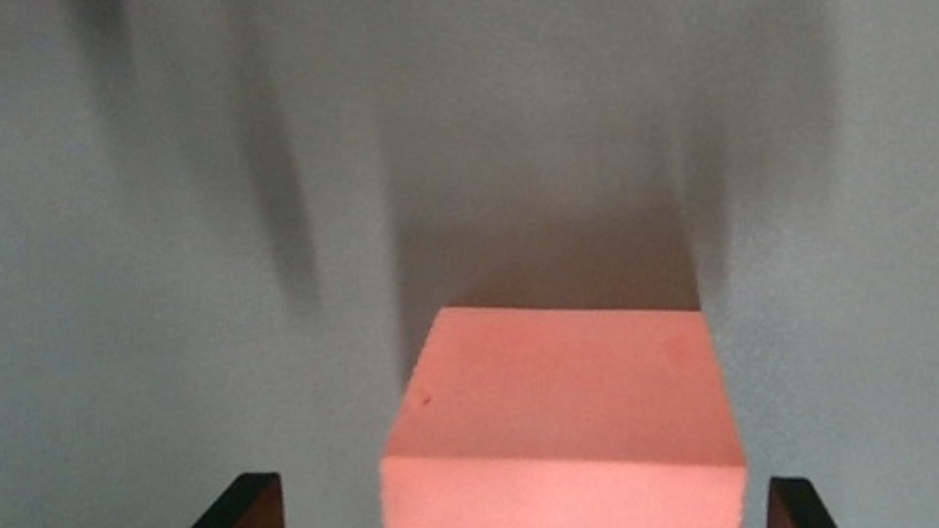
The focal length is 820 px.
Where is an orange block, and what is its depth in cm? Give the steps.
Pixel: (562, 463)
Opposite edges: (384, 509), (740, 509)
Size in pixels = 740 - 384 = 356 px
Physical size: about 6.1 cm
Distance from the camera = focal length * physical size / size in pixels = 820 * 6.1 / 356 = 14.1 cm
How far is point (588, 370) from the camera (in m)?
0.166
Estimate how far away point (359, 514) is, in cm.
21.1
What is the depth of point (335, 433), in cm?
20.4
